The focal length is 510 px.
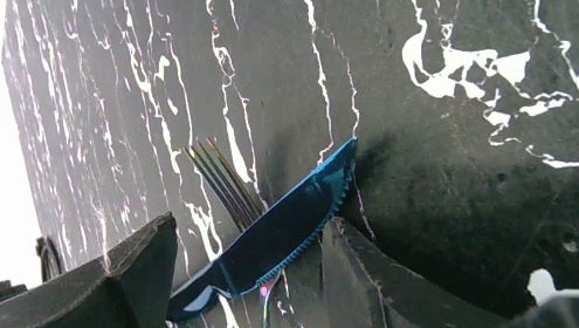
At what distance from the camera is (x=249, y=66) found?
0.588ft

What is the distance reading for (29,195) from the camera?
848mm

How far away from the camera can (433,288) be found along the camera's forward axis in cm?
9.0

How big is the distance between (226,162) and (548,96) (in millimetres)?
136

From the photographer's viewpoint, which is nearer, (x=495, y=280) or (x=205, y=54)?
(x=495, y=280)

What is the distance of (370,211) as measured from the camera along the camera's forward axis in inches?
5.51

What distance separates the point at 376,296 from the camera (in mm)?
86

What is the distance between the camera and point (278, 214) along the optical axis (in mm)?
157

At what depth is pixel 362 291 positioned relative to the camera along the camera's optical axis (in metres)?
0.09

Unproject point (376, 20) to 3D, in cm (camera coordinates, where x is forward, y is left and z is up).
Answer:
(12.5, -2.1, 3.5)

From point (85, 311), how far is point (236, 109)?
0.12m

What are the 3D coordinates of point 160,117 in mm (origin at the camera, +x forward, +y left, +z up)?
(263, 67, 24)

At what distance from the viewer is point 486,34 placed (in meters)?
0.10

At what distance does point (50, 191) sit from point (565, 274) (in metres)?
0.65

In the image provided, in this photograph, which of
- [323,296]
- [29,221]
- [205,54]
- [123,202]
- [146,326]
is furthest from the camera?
[29,221]

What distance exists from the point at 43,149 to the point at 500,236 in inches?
24.78

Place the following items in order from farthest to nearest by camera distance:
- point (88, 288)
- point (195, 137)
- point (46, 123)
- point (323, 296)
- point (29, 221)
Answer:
point (29, 221), point (46, 123), point (195, 137), point (323, 296), point (88, 288)

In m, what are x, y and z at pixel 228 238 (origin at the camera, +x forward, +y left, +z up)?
(0.220, 0.027, -0.032)

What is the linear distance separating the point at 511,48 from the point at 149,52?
20.1 cm

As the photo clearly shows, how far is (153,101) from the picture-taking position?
10.53 inches

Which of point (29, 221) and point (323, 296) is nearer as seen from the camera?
point (323, 296)

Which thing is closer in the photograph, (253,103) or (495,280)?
(495,280)

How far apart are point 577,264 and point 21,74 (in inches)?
28.96
